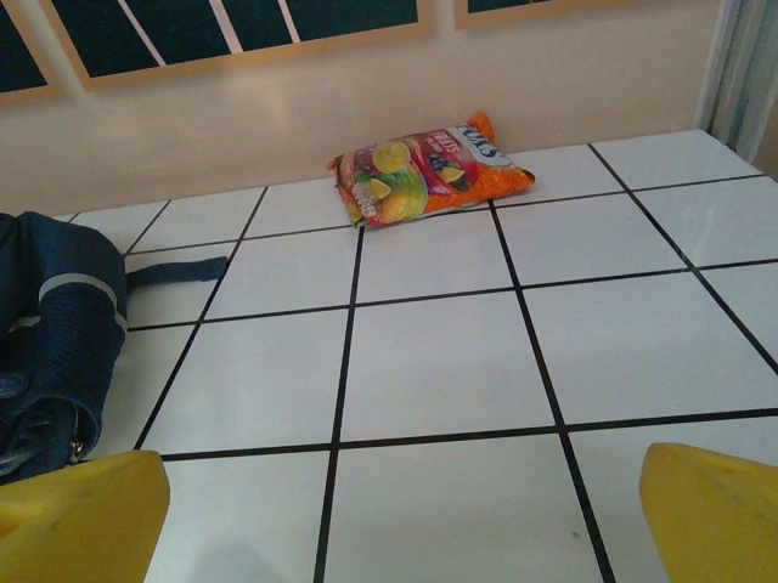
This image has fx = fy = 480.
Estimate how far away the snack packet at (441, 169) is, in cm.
37.0
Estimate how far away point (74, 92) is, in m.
0.451
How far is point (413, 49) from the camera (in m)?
0.422
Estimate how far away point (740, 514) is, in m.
0.067
